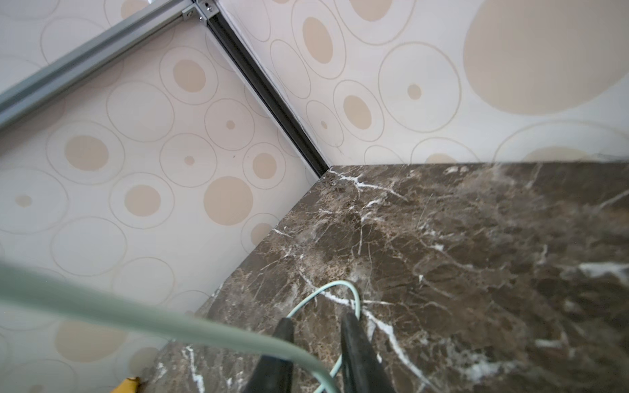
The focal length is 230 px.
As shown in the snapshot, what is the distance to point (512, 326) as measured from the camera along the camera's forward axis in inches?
5.57

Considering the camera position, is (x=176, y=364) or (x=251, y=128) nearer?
(x=176, y=364)

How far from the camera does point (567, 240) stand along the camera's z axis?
0.154 metres

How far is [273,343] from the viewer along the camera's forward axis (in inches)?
2.81

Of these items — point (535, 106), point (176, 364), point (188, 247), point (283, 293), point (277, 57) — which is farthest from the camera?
point (188, 247)

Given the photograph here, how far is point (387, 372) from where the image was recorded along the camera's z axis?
0.167 metres

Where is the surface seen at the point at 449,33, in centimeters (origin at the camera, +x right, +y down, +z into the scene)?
(12.2, -13.8, 20.3)

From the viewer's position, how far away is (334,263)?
0.956ft

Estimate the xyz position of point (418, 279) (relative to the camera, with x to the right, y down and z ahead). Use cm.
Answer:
(9.4, 6.9, 20.3)

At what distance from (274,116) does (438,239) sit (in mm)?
437

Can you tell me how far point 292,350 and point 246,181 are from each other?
1.611 ft

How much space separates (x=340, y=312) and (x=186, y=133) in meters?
0.443

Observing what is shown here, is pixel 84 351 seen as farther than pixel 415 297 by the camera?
Yes

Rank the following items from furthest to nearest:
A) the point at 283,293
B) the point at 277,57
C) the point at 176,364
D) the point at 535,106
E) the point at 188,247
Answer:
the point at 188,247 > the point at 277,57 > the point at 176,364 > the point at 283,293 > the point at 535,106

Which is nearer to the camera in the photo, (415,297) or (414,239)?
(415,297)

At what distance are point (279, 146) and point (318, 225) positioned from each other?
0.255 meters

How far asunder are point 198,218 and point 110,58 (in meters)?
0.301

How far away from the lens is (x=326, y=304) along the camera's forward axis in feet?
0.823

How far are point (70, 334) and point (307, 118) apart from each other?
23.33 inches

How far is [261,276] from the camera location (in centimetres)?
38.5

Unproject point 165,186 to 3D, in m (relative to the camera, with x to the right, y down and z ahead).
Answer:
(-0.302, -0.019, 0.465)

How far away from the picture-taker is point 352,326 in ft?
0.271

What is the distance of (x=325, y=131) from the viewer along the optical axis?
1.576 feet
